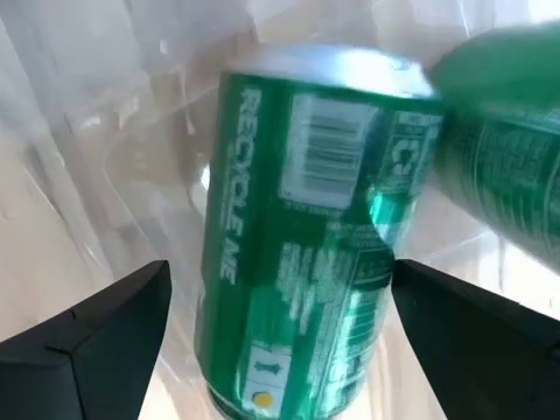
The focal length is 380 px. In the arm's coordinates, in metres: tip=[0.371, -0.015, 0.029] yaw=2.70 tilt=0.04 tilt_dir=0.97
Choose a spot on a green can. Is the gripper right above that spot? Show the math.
Green can: pixel (308, 222)
Going straight down, the gripper lands at: (287, 275)
Offset right in the picture ≈ 0.001 m
Offset up in the picture ≈ 0.025 m
Picture right, in the arm's axes = (cos(yaw), sin(yaw)) = (cos(2.70), sin(2.70)) = (-0.904, 0.427)
Picture up, in the arm's axes = (-sin(yaw), cos(yaw)) = (-0.427, -0.904)
Move = offset right × picture right + offset up × picture up = 0.001 × (-0.904, 0.427) + 0.025 × (-0.427, -0.904) = (-0.012, -0.022) m
Goal = tip + move = (0.371, -0.015) + (-0.012, -0.022) = (0.359, -0.037) m
Distance to move = √((-0.012)² + (-0.022)²) = 0.025 m
Lined up (within 0.02 m)? 0.025 ≥ 0.02, so no
